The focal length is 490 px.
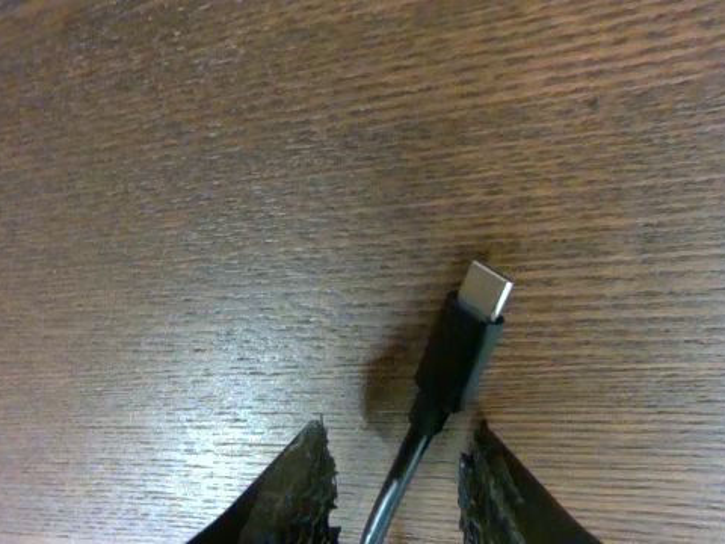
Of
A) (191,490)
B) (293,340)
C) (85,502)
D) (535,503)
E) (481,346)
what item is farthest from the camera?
(85,502)

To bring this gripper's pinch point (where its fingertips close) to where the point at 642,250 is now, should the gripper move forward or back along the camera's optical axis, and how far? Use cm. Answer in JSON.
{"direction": "back", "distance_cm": 1.9}

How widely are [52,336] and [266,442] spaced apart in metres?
0.07

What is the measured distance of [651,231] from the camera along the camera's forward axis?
7.4 centimetres

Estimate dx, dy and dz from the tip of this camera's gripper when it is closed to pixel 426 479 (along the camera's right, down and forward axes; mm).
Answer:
(7, 11, 12)

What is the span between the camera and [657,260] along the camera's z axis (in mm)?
75

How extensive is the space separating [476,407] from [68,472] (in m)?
0.13

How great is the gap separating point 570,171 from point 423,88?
0.03 m

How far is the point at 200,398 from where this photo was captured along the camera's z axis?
0.12 meters

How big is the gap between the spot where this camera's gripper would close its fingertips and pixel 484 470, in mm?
20

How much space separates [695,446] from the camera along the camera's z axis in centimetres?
8.2

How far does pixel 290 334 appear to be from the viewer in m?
0.11

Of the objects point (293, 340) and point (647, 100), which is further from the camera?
point (293, 340)

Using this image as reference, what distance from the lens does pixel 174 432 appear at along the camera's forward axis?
0.13 metres

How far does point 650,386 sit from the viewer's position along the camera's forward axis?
82mm

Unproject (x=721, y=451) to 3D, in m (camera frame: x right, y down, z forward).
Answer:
(0.063, 0.032, 0.081)

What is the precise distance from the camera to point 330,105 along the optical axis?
86 mm

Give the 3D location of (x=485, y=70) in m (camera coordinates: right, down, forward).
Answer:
(0.019, -0.032, 0.075)

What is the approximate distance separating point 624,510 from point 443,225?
0.07m

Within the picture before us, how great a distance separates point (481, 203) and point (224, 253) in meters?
0.06

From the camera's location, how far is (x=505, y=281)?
8.2 cm

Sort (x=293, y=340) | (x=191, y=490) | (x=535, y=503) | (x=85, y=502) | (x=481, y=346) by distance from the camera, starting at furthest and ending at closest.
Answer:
(x=85, y=502)
(x=191, y=490)
(x=293, y=340)
(x=481, y=346)
(x=535, y=503)

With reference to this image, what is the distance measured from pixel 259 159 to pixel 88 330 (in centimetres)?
7.1

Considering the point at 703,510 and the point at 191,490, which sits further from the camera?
the point at 191,490

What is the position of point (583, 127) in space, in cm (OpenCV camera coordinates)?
(3.4, -2.2, 7.2)

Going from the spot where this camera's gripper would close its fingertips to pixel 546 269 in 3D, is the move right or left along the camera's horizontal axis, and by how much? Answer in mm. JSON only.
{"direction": "right", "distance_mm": 24}
